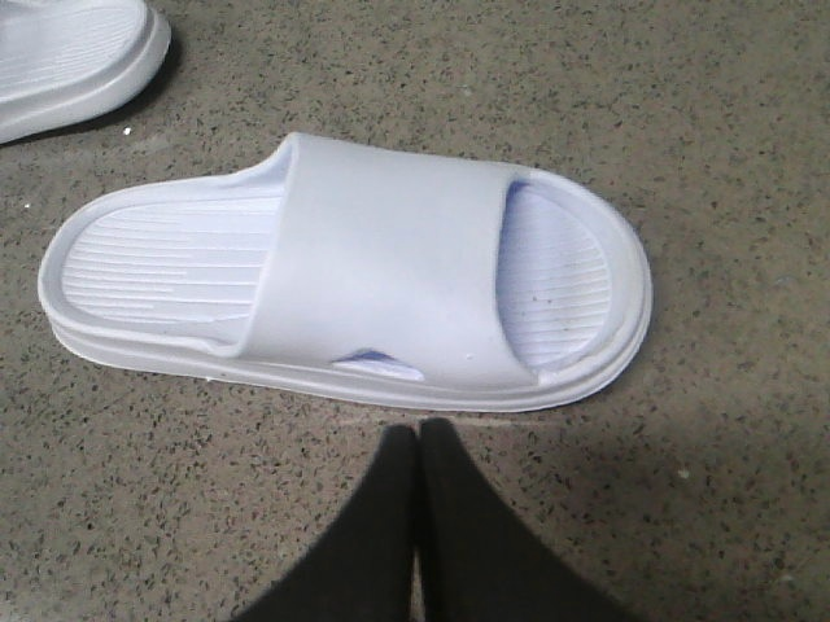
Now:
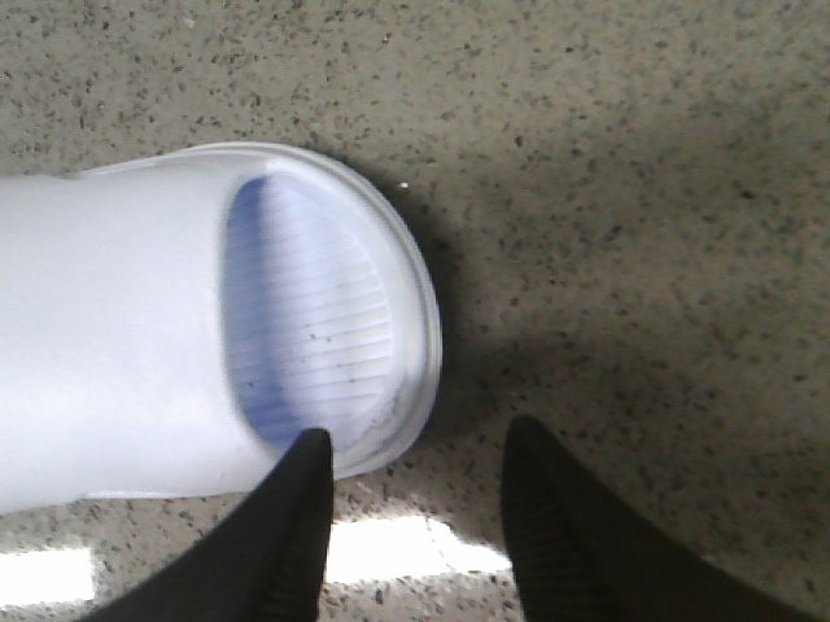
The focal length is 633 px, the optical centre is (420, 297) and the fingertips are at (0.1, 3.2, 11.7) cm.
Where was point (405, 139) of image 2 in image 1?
[622, 189]
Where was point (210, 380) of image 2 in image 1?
[482, 288]
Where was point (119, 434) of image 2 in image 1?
[413, 306]
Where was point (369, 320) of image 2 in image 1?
[589, 289]
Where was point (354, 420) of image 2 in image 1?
[564, 357]
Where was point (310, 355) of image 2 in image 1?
[530, 312]
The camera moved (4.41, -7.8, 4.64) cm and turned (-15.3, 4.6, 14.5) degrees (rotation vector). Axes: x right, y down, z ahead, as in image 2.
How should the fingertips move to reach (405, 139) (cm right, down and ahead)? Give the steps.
Same point in image 1: (622, 189)
Lens distortion: small
Corrected for the turn = (622, 189) rotated by (15.3, -4.6, -14.5) degrees = (526, -38)
Parallax in y = -38 − 139 = -177 px
Pixels from centre = -38 − 297 = -335 px
Depth = (focal length × move down − pixels from centre × move ahead) ÷ parallax = (633 × (-7.8) − (-335) × 4.64) ÷ (-177) = (-4937.4 − (-1554.4)) ÷ (-177) = -3383 ÷ (-177) = 19.1 cm
Right of the camera = (x − centre x) × depth ÷ focal length = (405 − 420) × 19.1 ÷ 633 = -0.5 cm
Down from the camera = (y − centre y) × depth ÷ focal length = (139 − 297) × 19.1 ÷ 633 = -4.8 cm
Offset = (right, down, depth) − fingertips = (-0.5, -4.8, 19.1) − (0.1, 3.2, 11.7) = (-0.6, -8.0, 7.4) cm
If I closed now, would that point be between the fingertips? no
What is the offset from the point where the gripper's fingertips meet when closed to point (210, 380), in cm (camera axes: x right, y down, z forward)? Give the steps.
Same point in image 1: (482, 288)
Lens distortion: small
Corrected for the turn = (482, 288) rotated by (15.3, -4.6, -14.5) degrees = (406, 107)
Parallax in y = 107 − 380 = -273 px
Pixels from centre = 107 − 297 = -190 px
Depth = (focal length × move down − pixels from centre × move ahead) ÷ parallax = (633 × (-7.8) − (-190) × 4.64) ÷ (-273) = (-4937.4 − (-881.6)) ÷ (-273) = -4055.8 ÷ (-273) = 14.9 cm
Right of the camera = (x − centre x) × depth ÷ focal length = (210 − 420) × 14.9 ÷ 633 = -4.9 cm
Down from the camera = (y − centre y) × depth ÷ focal length = (380 − 297) × 14.9 ÷ 633 = 2.0 cm
Offset = (right, down, depth) − fingertips = (-4.9, 2.0, 14.9) − (0.1, 3.2, 11.7) = (-5.0, -1.2, 3.2) cm
If I closed now, would that point be between the fingertips? no
